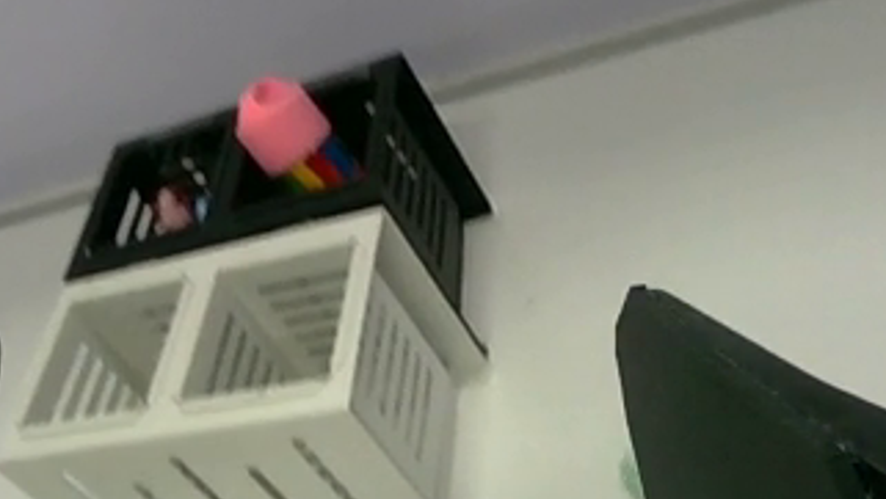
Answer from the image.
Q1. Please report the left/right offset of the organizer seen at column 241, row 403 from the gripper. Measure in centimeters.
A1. left: 3.5cm

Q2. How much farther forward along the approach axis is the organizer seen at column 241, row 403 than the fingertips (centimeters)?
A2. 13.3cm

